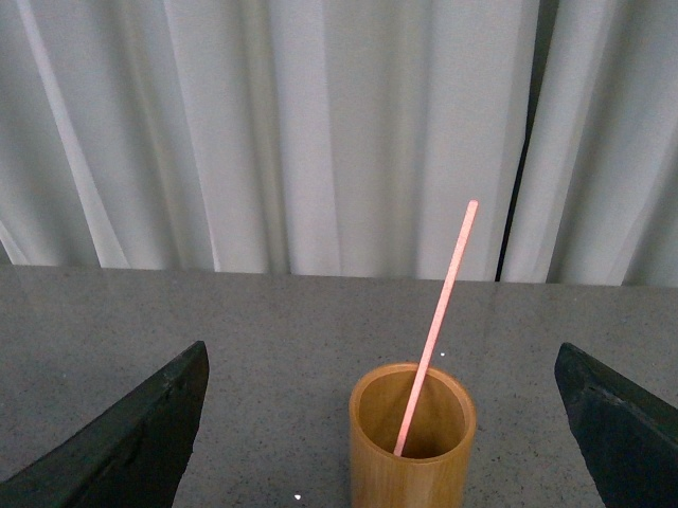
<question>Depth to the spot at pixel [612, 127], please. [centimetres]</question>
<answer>Approximately 53.9 centimetres.</answer>
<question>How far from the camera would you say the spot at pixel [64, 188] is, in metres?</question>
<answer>It's about 0.640 metres away.</answer>
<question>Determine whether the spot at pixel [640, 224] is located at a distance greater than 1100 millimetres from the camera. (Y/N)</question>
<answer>N</answer>
